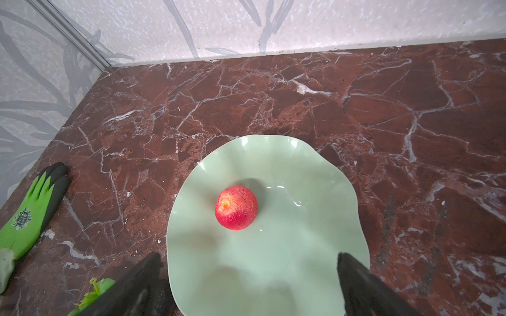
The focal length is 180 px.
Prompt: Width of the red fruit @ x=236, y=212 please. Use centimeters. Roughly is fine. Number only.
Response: 5

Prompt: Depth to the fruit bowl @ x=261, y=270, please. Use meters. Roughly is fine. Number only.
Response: 0.23

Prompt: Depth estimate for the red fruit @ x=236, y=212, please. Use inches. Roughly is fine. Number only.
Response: 9

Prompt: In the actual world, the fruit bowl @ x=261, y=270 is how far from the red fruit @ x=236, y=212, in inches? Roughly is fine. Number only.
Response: 3

